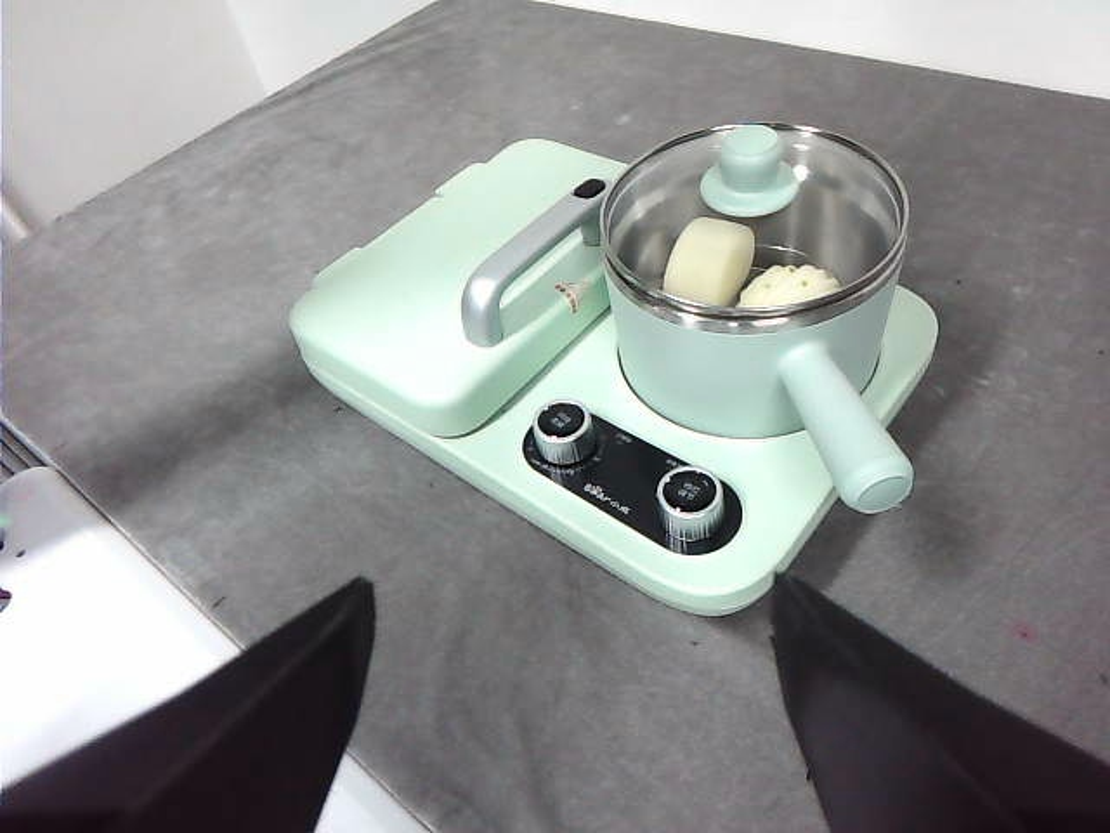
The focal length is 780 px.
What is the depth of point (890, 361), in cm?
45.0
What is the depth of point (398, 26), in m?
1.027
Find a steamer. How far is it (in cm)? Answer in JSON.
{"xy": [729, 368], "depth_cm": 38.7}
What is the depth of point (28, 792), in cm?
6.9
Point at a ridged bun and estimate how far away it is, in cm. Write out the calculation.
Location: (790, 287)
Endpoints: (745, 288), (839, 283)
Span in pixels = √((839 − 745)² + (288 − 283)²) = 94 px
Real span ≈ 4.7 cm
Distance from the camera = focal length × real span ÷ span in pixels = 780 × 4.7 ÷ 94 = 39.0 cm
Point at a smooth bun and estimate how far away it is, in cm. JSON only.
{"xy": [710, 259], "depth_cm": 42.5}
